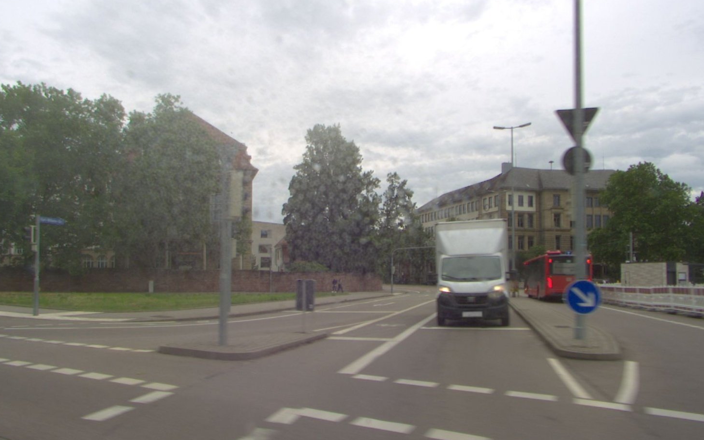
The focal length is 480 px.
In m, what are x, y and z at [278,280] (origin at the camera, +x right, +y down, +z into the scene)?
(-8.02, 6.40, 50.93)

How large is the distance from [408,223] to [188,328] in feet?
165

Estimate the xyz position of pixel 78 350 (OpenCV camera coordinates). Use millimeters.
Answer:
(-5223, 2373, 8593)

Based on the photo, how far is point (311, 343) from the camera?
10029mm

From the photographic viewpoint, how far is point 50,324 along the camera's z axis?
13.8 m

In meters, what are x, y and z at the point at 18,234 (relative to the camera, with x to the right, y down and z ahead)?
(-32.68, 1.32, 44.46)

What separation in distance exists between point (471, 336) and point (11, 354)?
9.53 metres

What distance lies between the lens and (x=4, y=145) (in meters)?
29.8

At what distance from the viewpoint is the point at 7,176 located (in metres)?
27.1

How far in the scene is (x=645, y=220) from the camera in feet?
263

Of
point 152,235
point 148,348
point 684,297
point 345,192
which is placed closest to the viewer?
point 148,348

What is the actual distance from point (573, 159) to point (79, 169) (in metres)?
48.2

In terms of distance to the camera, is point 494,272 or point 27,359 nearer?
point 27,359

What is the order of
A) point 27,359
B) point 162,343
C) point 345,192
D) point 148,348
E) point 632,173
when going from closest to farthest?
point 27,359, point 148,348, point 162,343, point 345,192, point 632,173

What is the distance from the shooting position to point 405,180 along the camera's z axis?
64.9 meters

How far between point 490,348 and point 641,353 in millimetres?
2615

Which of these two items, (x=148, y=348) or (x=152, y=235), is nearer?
(x=148, y=348)

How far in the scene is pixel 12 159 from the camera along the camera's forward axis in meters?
29.5

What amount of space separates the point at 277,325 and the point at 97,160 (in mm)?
35431

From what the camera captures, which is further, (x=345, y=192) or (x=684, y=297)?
(x=345, y=192)

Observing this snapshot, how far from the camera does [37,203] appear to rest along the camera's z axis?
138ft

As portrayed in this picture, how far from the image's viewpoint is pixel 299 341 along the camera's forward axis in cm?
974

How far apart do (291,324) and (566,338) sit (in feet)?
27.3
